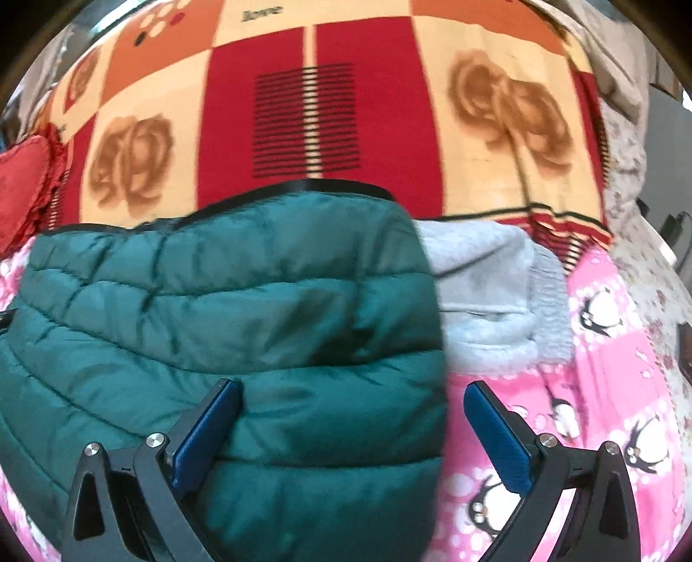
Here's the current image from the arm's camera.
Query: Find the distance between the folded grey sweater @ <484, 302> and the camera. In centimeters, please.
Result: 21.6
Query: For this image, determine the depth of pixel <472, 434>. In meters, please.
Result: 0.157
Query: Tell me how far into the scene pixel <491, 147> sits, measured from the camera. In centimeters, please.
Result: 23.3
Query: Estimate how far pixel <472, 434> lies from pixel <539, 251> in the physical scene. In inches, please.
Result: 6.9
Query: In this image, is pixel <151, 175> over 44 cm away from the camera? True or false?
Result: false
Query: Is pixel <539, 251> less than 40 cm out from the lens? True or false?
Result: true
